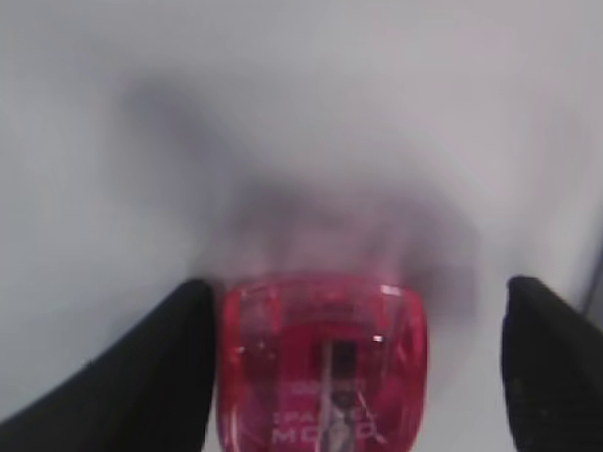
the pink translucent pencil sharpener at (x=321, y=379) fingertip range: 1.3 centimetres.
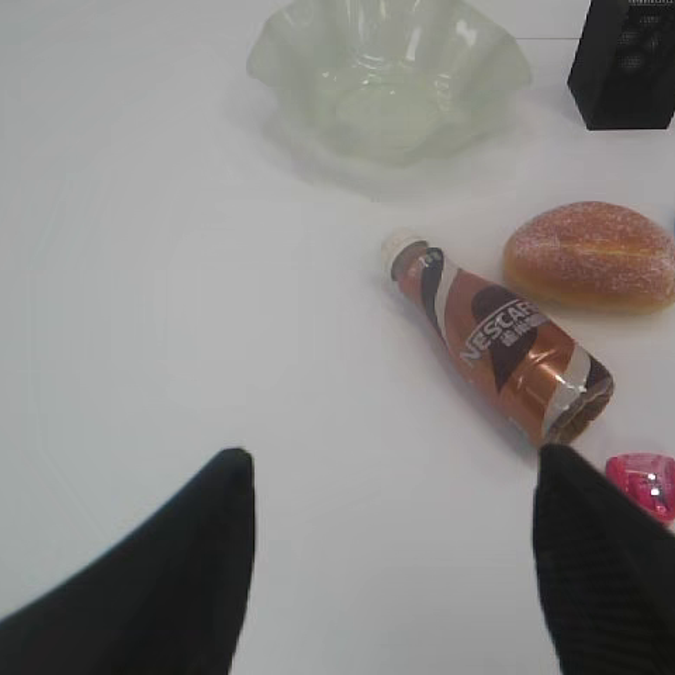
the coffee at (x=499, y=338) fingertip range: 26.7 centimetres.
